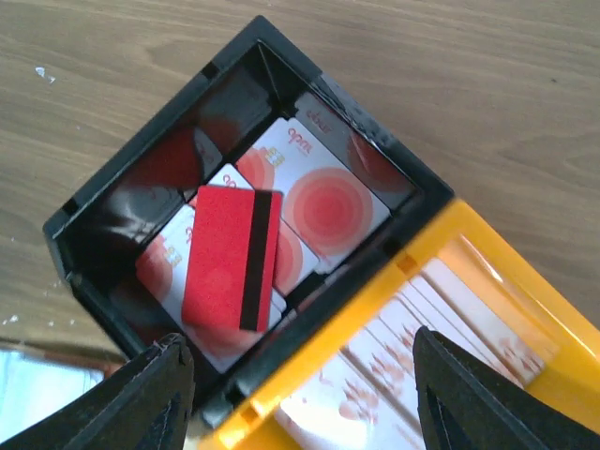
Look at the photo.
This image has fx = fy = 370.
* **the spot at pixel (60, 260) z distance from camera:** 18 cm
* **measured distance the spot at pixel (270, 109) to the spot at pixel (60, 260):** 14 cm
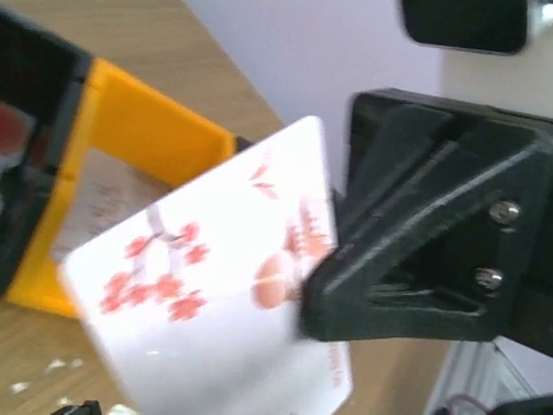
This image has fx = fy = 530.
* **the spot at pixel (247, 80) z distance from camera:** 69 cm
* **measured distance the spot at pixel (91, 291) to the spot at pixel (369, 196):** 7 cm
